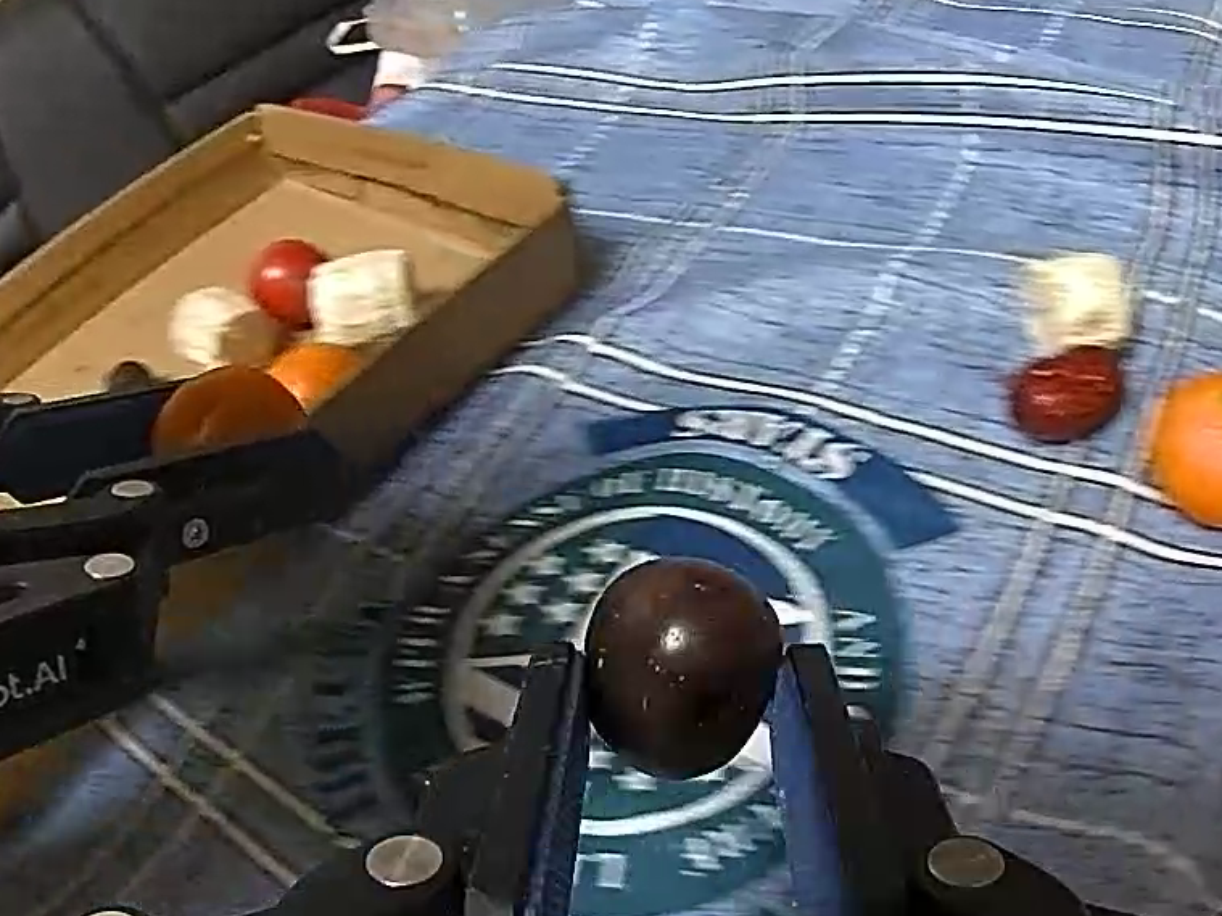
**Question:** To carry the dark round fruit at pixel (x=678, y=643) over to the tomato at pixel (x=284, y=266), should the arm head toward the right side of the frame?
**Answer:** no

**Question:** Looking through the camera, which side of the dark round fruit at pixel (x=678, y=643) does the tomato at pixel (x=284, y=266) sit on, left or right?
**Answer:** left

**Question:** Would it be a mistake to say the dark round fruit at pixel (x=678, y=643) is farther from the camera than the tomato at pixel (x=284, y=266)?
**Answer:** yes

